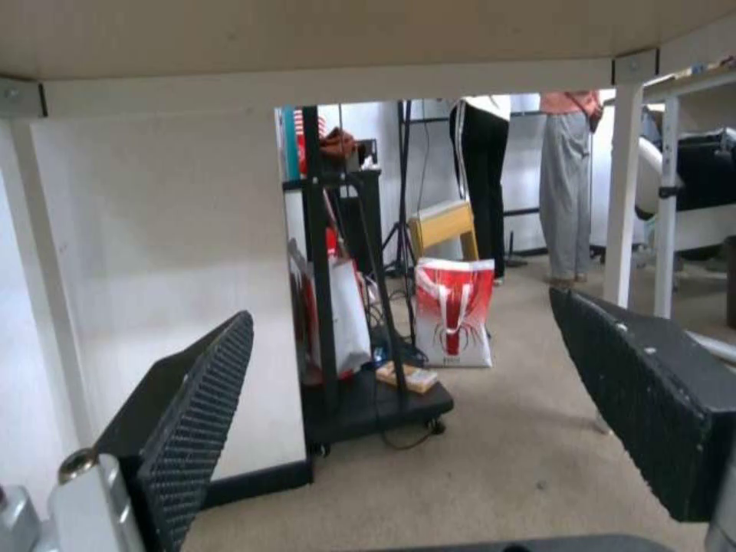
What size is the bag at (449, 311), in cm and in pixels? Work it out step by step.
True span ≈ 25.4 cm
Endpoints: (417, 311), (486, 313)
Span in the image = √((486 - 417)² + (313 - 311)²) = 69 px
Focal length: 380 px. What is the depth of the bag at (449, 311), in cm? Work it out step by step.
Distance = focal length × true span / span in the image = 380 × 25.4 / 69 = 139.9 cm
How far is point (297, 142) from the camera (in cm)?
98.2
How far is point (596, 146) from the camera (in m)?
2.884
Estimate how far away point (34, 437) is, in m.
0.782
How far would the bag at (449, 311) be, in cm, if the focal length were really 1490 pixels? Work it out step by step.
Distance = focal length × true span / span in the image = 1490 × 25.4 / 69 = 548.5 cm
